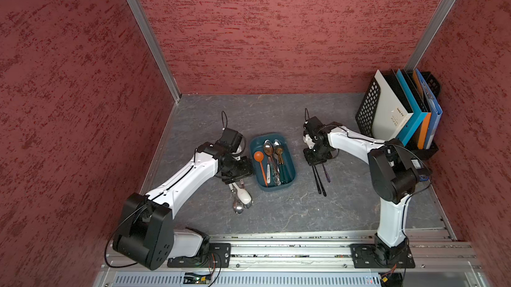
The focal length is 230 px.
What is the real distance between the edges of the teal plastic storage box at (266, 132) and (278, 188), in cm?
23.8
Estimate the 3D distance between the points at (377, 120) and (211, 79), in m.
0.830
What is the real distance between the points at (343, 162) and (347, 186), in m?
0.107
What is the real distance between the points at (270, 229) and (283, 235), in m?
0.051
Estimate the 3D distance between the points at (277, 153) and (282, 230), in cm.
30.9
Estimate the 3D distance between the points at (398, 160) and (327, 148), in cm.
26.1
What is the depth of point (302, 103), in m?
1.205
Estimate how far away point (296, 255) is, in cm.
76.7
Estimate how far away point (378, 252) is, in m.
0.666
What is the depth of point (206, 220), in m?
0.832
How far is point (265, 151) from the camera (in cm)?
98.5
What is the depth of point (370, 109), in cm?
97.6
